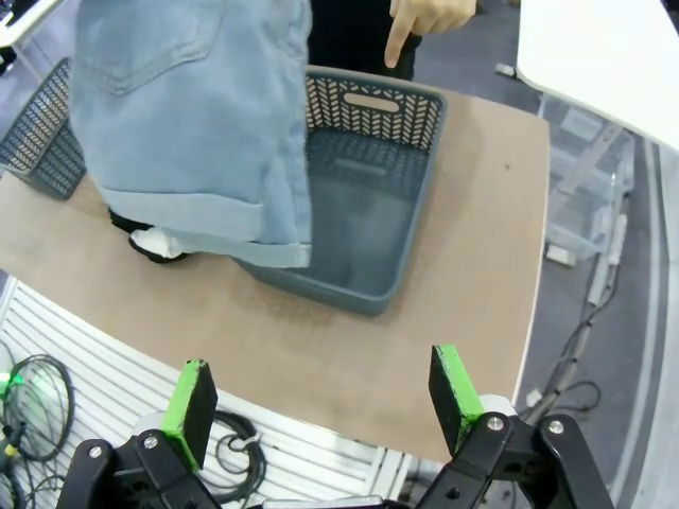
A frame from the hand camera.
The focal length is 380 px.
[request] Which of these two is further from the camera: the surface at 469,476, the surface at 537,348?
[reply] surface at 537,348
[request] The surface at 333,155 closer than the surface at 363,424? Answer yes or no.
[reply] No.
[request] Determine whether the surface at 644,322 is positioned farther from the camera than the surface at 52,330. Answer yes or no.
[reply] Yes.
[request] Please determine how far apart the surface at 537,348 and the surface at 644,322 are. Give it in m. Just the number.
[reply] 0.570
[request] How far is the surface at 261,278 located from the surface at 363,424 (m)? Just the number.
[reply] 0.234
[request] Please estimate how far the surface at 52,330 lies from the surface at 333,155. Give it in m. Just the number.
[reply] 0.723
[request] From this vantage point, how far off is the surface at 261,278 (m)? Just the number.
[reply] 0.508
